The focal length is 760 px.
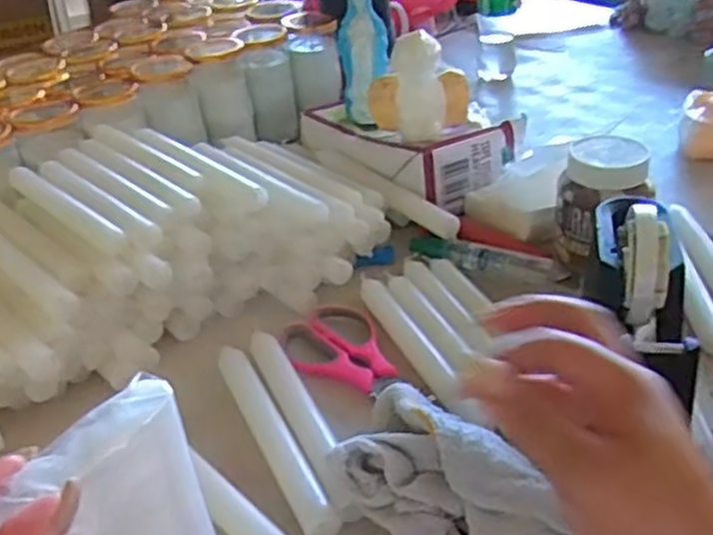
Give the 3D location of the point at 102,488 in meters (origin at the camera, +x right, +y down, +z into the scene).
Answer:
(-0.088, 0.076, 0.263)

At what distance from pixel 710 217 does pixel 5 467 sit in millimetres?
723

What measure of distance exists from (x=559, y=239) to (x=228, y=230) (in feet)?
0.966

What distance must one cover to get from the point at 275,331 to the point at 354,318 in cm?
6.7

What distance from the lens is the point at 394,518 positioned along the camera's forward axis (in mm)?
453

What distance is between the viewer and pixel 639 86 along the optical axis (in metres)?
1.018

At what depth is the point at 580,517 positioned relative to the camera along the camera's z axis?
0.294m

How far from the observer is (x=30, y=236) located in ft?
2.100

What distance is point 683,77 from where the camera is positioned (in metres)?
1.192

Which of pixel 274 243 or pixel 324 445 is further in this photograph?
pixel 274 243

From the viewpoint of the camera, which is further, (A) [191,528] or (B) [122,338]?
(B) [122,338]

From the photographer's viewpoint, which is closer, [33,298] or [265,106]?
[33,298]

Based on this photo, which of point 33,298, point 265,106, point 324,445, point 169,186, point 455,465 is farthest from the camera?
point 265,106

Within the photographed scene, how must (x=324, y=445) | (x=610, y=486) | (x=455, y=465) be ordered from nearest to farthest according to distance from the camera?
1. (x=610, y=486)
2. (x=455, y=465)
3. (x=324, y=445)

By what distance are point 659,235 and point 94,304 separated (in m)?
0.411

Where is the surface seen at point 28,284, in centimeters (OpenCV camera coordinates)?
(-25.4, 1.4, 58.8)

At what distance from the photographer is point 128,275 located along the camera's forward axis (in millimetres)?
585

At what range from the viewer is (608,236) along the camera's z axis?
541 millimetres

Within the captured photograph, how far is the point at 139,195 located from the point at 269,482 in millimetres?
276

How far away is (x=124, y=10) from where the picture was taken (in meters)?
1.139

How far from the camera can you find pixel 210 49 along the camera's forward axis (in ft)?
3.065

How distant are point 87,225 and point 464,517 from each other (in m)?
0.372

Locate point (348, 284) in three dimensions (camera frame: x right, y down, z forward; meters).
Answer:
(-0.008, 0.016, 0.681)
